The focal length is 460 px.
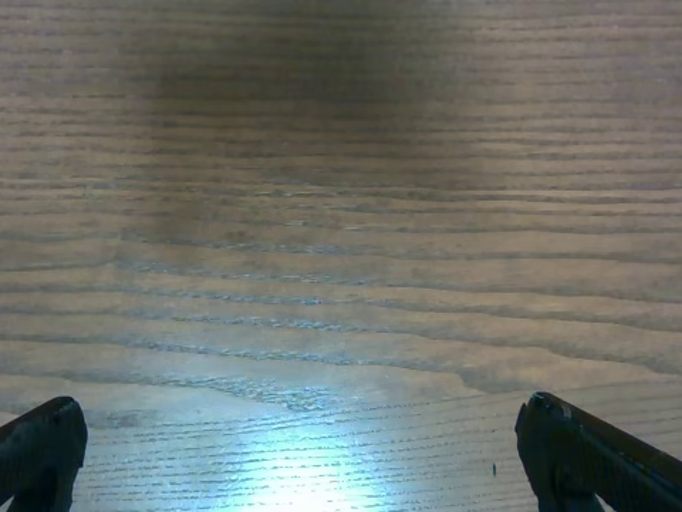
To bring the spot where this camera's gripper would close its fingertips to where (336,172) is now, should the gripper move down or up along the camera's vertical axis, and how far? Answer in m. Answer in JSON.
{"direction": "up", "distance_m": 0.070}

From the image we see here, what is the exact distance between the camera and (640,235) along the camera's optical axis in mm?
228

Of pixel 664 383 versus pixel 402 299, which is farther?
pixel 664 383

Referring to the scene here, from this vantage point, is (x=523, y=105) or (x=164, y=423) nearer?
(x=164, y=423)

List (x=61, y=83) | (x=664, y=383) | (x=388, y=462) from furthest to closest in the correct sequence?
(x=664, y=383) → (x=388, y=462) → (x=61, y=83)

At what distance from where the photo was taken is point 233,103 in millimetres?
194

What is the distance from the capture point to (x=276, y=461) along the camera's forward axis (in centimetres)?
20.2

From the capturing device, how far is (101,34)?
0.601 ft

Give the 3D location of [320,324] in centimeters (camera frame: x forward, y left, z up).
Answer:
(20.3, 1.0, -3.0)

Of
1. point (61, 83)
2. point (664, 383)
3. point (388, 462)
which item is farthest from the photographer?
point (664, 383)

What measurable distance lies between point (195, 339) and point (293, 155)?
9.0cm

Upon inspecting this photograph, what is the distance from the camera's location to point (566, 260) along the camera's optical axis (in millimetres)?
222

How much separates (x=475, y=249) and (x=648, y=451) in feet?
0.48

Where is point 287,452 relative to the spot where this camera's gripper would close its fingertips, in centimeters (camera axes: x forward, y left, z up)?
(10.8, 1.5, -5.3)

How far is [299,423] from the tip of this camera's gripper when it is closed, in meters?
0.12

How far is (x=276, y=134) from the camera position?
197 mm

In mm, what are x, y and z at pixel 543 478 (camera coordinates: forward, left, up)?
(91, -38, -43)

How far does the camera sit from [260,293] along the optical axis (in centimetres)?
19.8

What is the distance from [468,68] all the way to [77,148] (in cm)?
17.3

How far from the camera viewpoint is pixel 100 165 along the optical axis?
185 mm

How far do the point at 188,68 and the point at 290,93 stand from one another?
0.04 m

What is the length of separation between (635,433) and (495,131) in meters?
0.16

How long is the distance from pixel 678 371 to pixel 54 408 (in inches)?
10.47

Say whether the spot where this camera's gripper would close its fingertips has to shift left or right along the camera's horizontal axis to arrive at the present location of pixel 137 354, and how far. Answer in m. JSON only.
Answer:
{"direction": "left", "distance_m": 0.078}

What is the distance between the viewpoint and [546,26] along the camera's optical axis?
21.7cm

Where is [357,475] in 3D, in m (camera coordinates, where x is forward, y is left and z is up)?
(0.209, -0.007, -0.099)
